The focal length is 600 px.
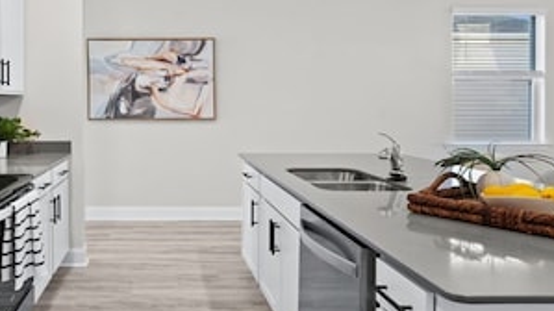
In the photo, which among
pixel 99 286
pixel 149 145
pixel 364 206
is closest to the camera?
pixel 364 206

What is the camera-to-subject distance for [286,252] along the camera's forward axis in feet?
9.15

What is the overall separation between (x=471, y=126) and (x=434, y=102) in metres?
0.49

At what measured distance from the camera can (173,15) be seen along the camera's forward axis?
583 centimetres

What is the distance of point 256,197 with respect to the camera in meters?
3.60

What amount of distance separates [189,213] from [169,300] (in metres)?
2.54

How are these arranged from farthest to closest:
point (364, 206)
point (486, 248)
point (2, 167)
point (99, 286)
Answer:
point (99, 286) > point (2, 167) > point (364, 206) > point (486, 248)

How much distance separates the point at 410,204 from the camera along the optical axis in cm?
201

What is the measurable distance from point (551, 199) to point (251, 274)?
2.61 metres

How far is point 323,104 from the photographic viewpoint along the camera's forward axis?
6.26 metres

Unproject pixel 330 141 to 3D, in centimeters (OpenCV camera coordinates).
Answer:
(51, -15, 632)

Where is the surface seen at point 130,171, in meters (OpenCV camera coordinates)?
(-1.48, 0.16, 5.90)

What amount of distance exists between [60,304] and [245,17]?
3623mm

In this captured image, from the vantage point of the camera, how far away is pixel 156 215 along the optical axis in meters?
5.95

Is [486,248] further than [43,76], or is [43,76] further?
[43,76]

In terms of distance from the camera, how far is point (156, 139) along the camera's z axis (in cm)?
592

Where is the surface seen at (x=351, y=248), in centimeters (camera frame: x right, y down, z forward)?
(20, 26, 178)

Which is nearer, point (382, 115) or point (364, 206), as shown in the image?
point (364, 206)

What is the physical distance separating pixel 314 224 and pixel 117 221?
406 centimetres

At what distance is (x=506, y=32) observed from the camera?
21.8ft

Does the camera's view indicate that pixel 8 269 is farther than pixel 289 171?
No

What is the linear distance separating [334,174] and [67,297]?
171 centimetres

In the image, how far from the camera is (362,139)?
6.36 meters
